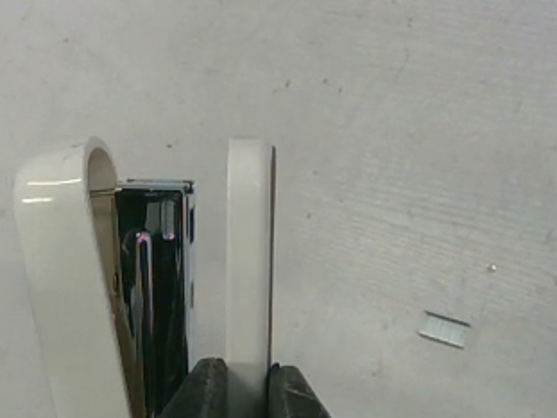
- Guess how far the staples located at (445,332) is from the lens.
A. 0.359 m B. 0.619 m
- A. 0.359 m
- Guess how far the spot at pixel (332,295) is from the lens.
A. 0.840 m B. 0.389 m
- B. 0.389 m
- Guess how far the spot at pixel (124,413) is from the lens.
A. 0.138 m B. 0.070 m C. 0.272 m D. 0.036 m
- A. 0.138 m
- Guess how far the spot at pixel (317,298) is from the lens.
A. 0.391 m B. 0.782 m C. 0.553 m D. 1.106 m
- A. 0.391 m
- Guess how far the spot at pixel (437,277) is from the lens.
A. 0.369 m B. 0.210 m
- A. 0.369 m
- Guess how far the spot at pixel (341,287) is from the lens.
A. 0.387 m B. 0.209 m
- A. 0.387 m
